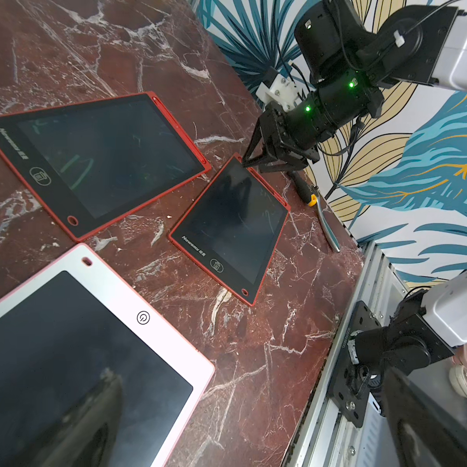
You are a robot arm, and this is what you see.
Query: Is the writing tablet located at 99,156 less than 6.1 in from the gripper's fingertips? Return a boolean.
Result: False
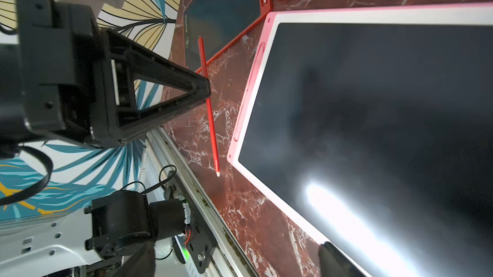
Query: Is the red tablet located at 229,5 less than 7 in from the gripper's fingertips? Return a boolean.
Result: False
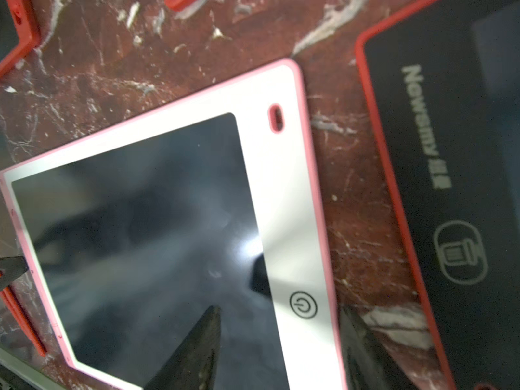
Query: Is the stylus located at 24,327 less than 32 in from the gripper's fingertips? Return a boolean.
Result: True
